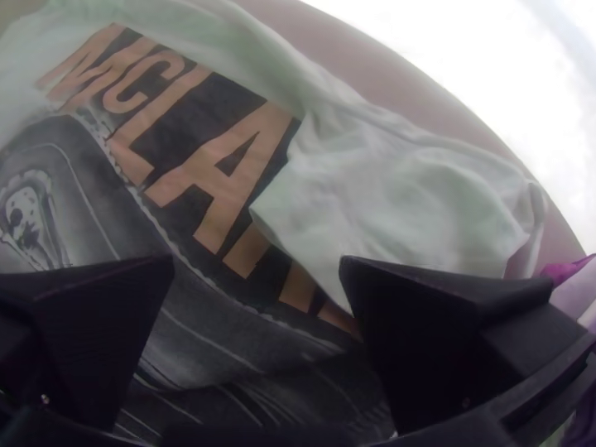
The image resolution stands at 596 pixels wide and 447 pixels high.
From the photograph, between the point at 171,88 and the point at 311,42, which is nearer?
the point at 171,88

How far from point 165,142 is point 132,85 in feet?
0.218

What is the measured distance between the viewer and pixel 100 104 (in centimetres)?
15.7

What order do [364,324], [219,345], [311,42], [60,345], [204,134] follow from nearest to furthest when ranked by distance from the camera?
[60,345], [364,324], [219,345], [204,134], [311,42]

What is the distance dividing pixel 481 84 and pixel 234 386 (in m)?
0.417

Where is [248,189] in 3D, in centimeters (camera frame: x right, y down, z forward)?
(-2.8, -1.9, 16.2)

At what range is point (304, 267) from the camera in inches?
5.59

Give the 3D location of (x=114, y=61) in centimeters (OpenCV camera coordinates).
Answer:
(-15.1, -13.3, 17.2)

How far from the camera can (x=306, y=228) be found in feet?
0.455

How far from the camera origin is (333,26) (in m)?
0.244

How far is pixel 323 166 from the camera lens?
0.151 m

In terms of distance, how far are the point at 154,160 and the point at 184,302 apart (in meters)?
0.087

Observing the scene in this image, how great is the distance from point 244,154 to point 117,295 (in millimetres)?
123

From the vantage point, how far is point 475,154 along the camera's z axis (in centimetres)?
19.3

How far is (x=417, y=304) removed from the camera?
0.069m

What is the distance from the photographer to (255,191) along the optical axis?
0.162m

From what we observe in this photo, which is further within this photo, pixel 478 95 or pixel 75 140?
pixel 478 95

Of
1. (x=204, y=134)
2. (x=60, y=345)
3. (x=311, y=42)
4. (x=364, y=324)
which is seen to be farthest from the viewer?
(x=311, y=42)

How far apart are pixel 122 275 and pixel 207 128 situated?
5.03 inches

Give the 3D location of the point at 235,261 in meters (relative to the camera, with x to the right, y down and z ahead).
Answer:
(-0.032, 0.020, 0.146)

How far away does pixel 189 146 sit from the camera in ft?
0.532

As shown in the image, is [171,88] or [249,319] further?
[171,88]

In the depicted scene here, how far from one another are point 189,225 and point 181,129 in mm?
66
